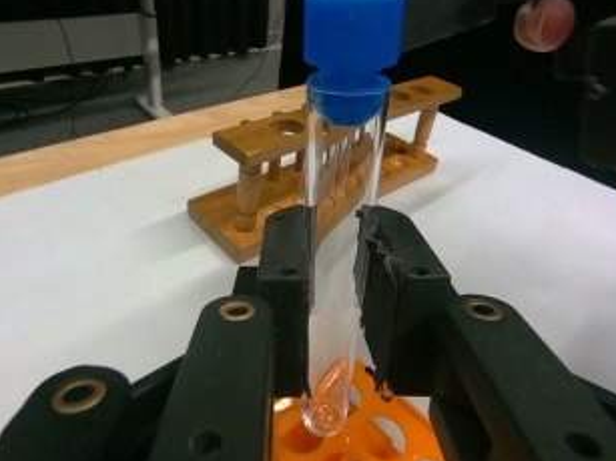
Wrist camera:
[request] How far does the camera sit from the point at (143, 31), in cm?
[reply] 162.4 centimeters
[request] Estimate depth: the test tube at (340, 237). Use cm.
[reply] 7.6 centimeters
[request] How far off is the orange rack at (370, 439) from whoever took this picture, in cm?
[reply] 16.9 centimeters
[request] Please tell me the depth of the point at (512, 165) as seen from the camera. Use cm.
[reply] 47.7 centimeters
[request] dist the point at (326, 381) to the test tube at (340, 237), in cm?
[reply] 3.9 centimeters
[request] Which is the more distant of the point at (211, 349) and the point at (87, 225)?
[reply] the point at (87, 225)
[request] Give me the depth of the blue cap at (352, 49). Use cm.
[reply] 5.9 centimeters
[request] How far is the point at (588, 345) from me, looking through this camera, in cm?
[reply] 28.6 centimeters
